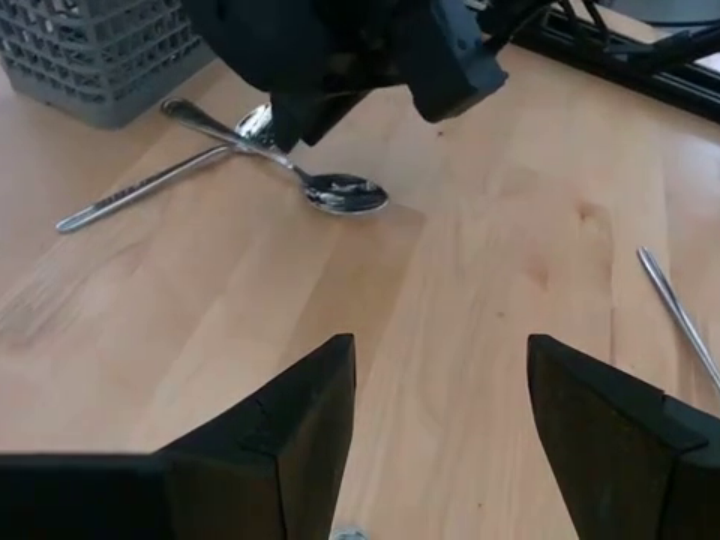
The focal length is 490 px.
Prompt: Would the hand remain short of the basket near 93,60 following a 90 mm forward move along its axis?
[1] Yes
[2] No
Response: 1

Prompt: I need to center on the basket near 93,60. Shift left or right?
[1] right
[2] left
Response: 2

Prompt: Which way, up or down in its own camera frame, should the end effector shift to point directly at the basket near 93,60?
[1] down
[2] up
Response: 2

